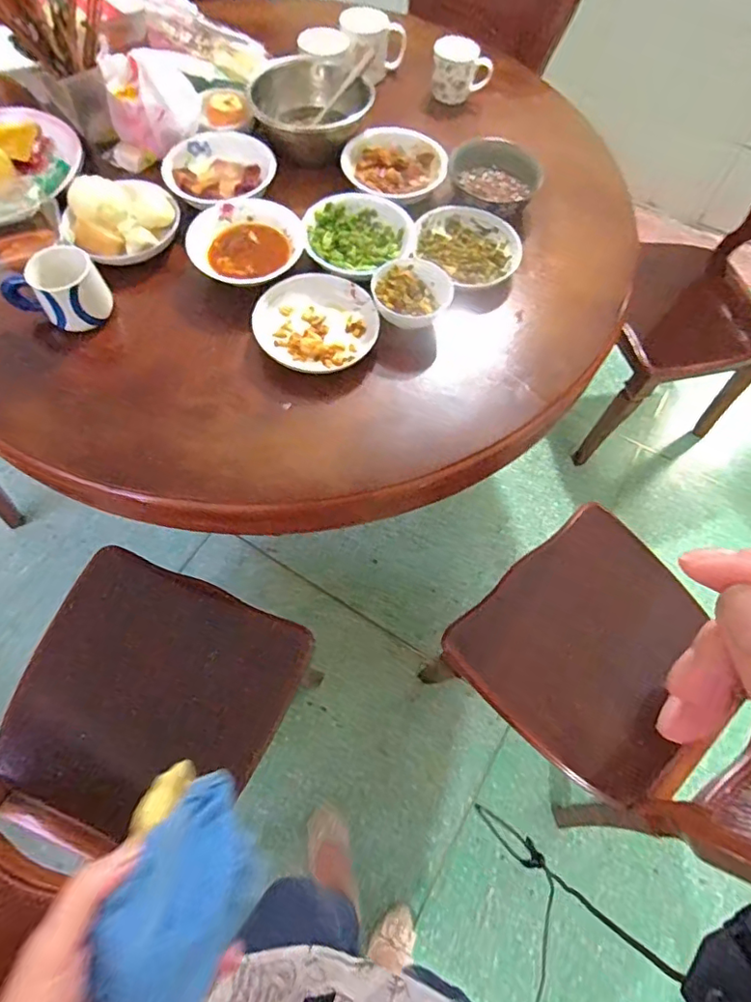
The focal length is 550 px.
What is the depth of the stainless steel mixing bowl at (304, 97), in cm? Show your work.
Endpoints: (259, 74), (353, 135)
Real size ~ 19.6 cm
Size in pixels = sqrt((353 - 259)**2 + (135 - 74)**2) = 112 px
Distance from the camera = focal length * real size / size in pixels = 550 * 19.6 / 112 = 96.2 cm
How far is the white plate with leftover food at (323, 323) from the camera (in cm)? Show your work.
Endpoints: (251, 323), (380, 323)
Real size ~ 19.4 cm
Size in pixels = 380 - 251 = 129 px
Distance from the camera = focal length * real size / size in pixels = 550 * 19.4 / 129 = 82.7 cm
